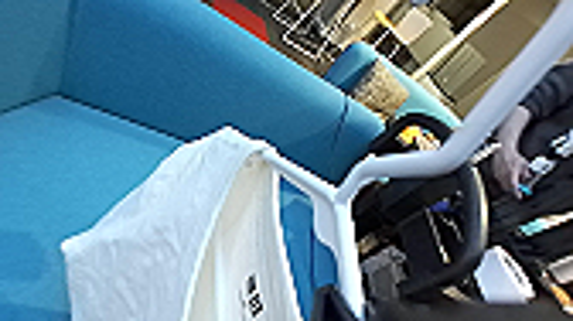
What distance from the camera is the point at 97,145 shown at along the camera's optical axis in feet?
2.31

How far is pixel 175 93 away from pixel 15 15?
325mm

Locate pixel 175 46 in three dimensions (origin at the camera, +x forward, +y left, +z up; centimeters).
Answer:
(70.9, 24.8, 28.6)

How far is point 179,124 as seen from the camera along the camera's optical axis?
838 mm

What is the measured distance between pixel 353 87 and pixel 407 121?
39.74 inches

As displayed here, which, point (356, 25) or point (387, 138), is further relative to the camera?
point (356, 25)

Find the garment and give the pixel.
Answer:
(172,247)

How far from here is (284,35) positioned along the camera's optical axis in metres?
3.54

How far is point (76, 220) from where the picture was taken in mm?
577

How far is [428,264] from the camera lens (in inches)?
24.76

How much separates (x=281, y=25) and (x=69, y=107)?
342.8 cm

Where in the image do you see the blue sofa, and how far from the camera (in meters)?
(172, 76), 0.752 meters

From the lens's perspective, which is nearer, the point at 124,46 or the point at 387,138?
the point at 124,46

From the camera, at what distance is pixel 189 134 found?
0.86 m

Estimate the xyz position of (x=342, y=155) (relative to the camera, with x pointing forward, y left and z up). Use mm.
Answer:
(1007, -198, 45)

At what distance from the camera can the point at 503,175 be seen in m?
0.90

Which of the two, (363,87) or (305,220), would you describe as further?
(363,87)

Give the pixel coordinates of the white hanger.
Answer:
(342, 192)

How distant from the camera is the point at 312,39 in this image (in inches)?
155.84

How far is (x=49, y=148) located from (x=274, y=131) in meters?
0.54
